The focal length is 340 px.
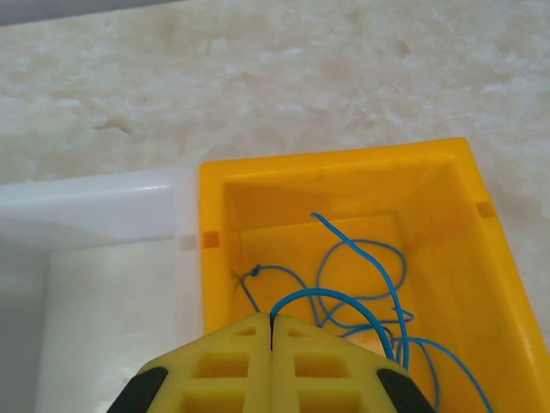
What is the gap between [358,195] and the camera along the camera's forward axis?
17.3cm

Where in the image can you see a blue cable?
[357, 297]

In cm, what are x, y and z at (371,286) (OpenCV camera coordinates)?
(6.1, 4.6, 20.0)

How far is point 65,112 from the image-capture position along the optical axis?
24.9cm

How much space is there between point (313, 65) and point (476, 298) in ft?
0.642

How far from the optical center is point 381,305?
0.196m

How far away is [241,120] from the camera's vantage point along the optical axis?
0.244m

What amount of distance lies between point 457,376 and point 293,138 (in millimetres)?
168

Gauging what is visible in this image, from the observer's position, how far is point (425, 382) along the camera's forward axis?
183 mm

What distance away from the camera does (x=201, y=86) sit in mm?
254

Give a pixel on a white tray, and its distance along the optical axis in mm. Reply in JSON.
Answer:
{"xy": [94, 202], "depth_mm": 146}

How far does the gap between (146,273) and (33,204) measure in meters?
0.079

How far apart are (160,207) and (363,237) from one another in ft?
0.401

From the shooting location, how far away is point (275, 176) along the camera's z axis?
0.145m

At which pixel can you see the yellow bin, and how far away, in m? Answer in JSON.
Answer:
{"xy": [335, 159], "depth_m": 0.146}

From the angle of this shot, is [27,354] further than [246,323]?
Yes

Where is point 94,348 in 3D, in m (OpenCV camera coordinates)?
(-0.100, 0.080, 0.193)

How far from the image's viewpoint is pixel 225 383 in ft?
0.198

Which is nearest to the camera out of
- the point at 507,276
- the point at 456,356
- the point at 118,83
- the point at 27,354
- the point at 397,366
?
the point at 397,366

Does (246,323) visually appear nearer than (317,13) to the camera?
Yes
